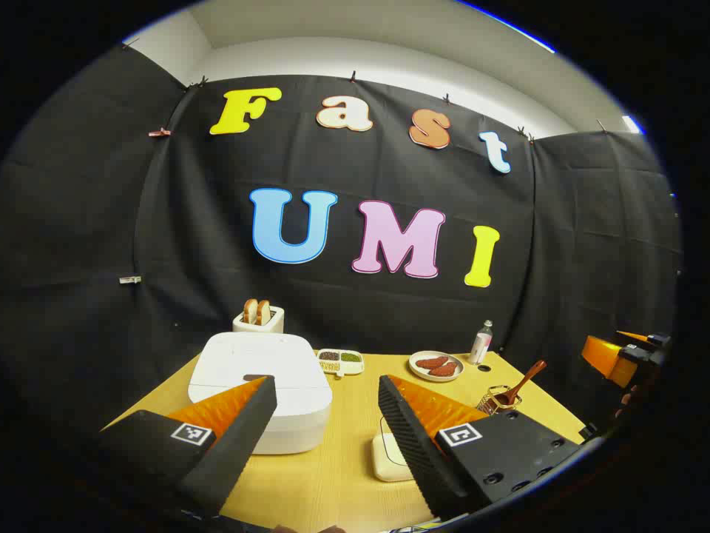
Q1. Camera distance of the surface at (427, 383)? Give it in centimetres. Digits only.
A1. 59.7

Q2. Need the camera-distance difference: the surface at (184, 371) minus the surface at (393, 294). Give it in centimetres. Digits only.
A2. -36.1

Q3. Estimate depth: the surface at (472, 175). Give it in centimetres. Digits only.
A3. 87.1

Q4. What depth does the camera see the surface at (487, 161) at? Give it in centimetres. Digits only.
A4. 88.9

